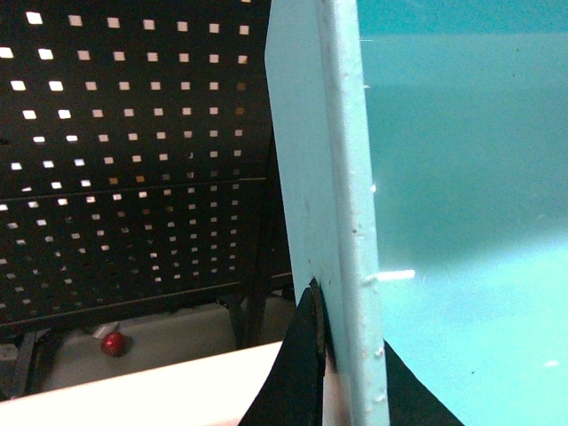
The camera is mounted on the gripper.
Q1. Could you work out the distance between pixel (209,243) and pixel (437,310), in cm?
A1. Somewhere around 54.5cm.

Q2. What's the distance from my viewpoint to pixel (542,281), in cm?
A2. 17.4cm.

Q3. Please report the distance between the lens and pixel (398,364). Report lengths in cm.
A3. 7.2cm.

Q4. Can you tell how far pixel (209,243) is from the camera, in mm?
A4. Its depth is about 660mm.

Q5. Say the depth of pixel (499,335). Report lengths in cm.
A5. It's 16.3cm away.

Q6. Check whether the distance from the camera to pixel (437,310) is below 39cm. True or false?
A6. true

